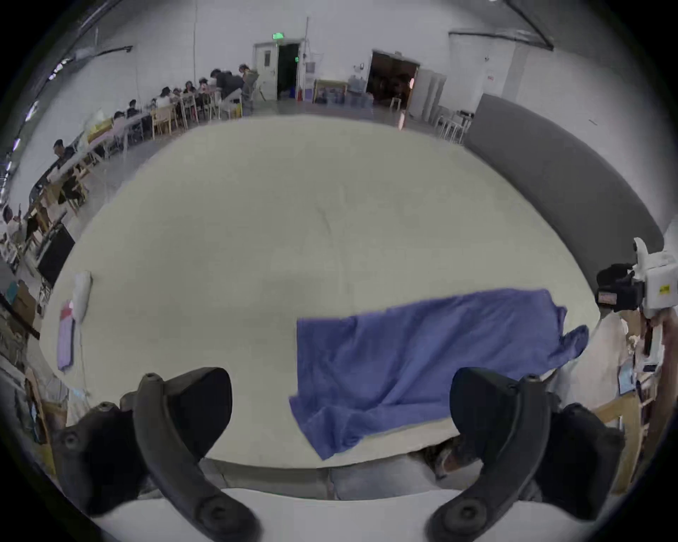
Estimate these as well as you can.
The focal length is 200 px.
Say the depth of point (x=340, y=213).
[A] 23.0 cm
[B] 13.1 cm
[C] 40.4 cm
Answer: [C] 40.4 cm
Is point (x=254, y=190) more in the foreground than point (x=192, y=284)?
[A] No
[B] Yes
Answer: [A] No
camera distance: point (x=242, y=424) less than point (x=329, y=277)?
[A] Yes
[B] No
Answer: [A] Yes
Quick one: depth of point (x=242, y=419)?
[A] 17.6 cm
[B] 8.2 cm
Answer: [A] 17.6 cm
please estimate depth for point (x=334, y=169)
[A] 264.5 cm
[B] 90.8 cm
[C] 155.0 cm
[D] 53.2 cm
Answer: [D] 53.2 cm
Any idea how far point (x=329, y=277) is from point (x=334, y=169)?
[A] 66.8 cm
[B] 37.7 cm
Answer: [B] 37.7 cm
How far apart are point (x=242, y=424) and point (x=242, y=419) in real space, point to point?
Answer: 0.7 cm
